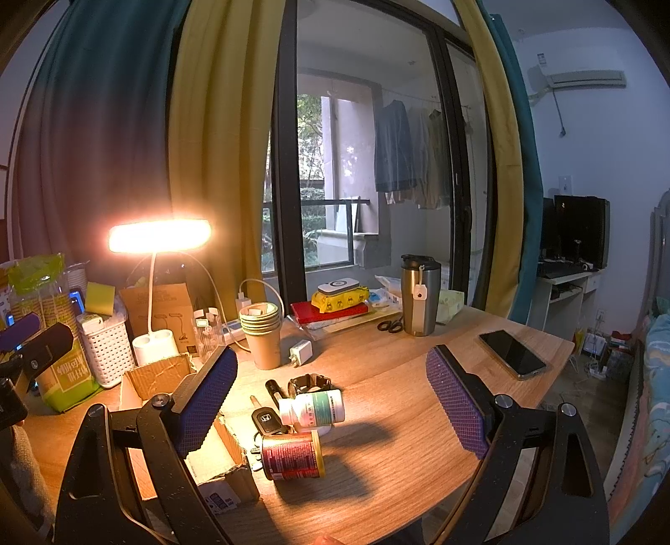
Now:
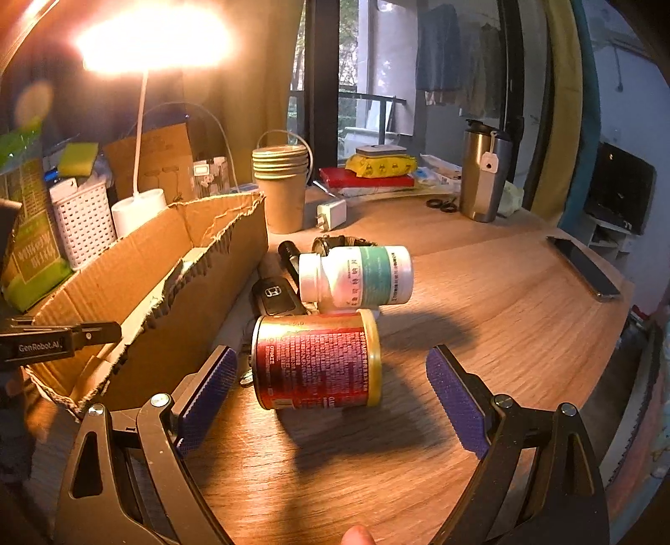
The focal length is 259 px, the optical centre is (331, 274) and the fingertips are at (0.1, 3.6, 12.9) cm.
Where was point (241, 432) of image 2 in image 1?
[257, 493]
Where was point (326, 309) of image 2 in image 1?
[297, 427]
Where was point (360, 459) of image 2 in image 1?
[320, 502]
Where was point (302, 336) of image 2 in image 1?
[284, 445]
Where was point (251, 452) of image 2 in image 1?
[263, 502]
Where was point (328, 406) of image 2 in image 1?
[300, 476]
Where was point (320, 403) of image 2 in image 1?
[295, 475]
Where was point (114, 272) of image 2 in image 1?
[138, 393]
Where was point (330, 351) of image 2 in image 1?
[297, 451]
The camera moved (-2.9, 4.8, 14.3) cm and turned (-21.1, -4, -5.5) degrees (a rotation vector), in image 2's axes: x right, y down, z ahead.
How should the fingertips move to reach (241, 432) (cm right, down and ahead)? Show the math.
Same point in image 1: (257, 493)
Lens distortion: too large to triangulate
Depth ≈ 12.5 cm
Right of the camera ≈ -5.3 cm
Down from the camera ≈ 9.4 cm
Offset = (right, down, depth) - fingertips = (-5.3, 9.4, 12.5) - (0.1, 3.6, 12.9) = (-5.4, 5.8, -0.4) cm
Between the fingers? no
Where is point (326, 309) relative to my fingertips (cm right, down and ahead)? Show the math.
Same point in image 1: (297, 427)
Lens distortion: too large to triangulate
Depth ≈ 18.3 cm
Right of the camera = (x - centre x) × depth / focal length = (326 - 331) × 18.3 / 259 = -0.4 cm
Down from the camera = (y - centre y) × depth / focal length = (309 - 274) × 18.3 / 259 = 2.5 cm
Offset = (right, down, depth) - fingertips = (-0.4, 2.5, 18.3) - (0.1, 3.6, 12.9) = (-0.5, -1.1, 5.4) cm
Between the fingers? no
